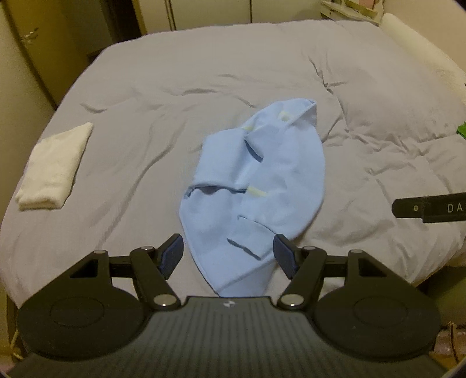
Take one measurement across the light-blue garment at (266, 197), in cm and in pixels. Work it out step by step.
Actual span ≈ 25.0 cm
Endpoints: (195, 171), (314, 216)
Span in the image = √((314 − 195)² + (216 − 171)²) = 127 px
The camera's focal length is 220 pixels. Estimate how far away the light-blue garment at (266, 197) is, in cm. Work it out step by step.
Depth = focal length × actual span / span in the image = 220 × 25.0 / 127 = 43.3 cm
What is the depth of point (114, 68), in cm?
78.8
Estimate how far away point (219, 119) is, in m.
0.588
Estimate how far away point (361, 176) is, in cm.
47.7
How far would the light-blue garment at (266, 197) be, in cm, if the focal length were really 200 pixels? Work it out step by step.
Depth = focal length × actual span / span in the image = 200 × 25.0 / 127 = 39.4 cm
